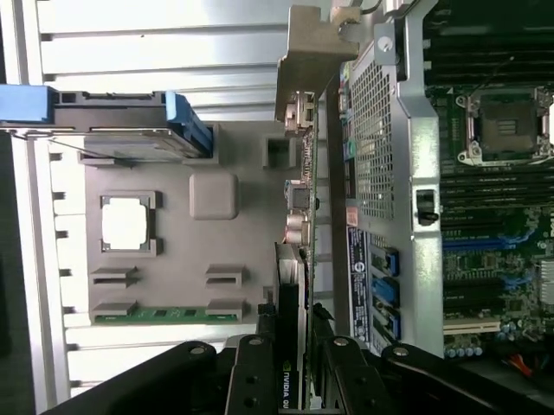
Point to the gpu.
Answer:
(300, 216)

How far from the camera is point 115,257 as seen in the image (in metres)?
0.335

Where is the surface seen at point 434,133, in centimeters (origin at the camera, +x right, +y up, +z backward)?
(8.7, 4.3, -18.6)

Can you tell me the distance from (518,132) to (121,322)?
0.434m

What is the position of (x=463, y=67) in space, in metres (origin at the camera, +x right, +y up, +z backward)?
(0.185, 0.142, -0.333)

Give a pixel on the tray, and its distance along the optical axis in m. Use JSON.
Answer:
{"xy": [242, 251], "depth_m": 0.352}

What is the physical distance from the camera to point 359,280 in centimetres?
34.4

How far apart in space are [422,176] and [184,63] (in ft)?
0.895

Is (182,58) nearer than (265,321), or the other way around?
(265,321)

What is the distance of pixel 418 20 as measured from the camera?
198mm

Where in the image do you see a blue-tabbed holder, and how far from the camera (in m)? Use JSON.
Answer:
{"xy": [113, 122], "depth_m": 0.194}

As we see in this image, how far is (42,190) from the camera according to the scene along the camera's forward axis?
352 millimetres

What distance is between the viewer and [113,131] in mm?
197

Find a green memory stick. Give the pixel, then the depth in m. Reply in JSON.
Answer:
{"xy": [164, 312], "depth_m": 0.339}

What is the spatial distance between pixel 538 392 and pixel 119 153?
0.415 metres

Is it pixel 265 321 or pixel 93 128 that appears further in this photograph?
pixel 93 128

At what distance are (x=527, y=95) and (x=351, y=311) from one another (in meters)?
0.279

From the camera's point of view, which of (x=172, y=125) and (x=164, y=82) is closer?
(x=172, y=125)

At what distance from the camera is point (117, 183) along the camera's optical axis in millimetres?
343

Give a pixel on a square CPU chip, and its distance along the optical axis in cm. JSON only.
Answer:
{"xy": [125, 223], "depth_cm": 33.0}

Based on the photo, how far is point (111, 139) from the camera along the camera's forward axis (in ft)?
0.708

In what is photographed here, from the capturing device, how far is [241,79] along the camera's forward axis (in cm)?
35.0
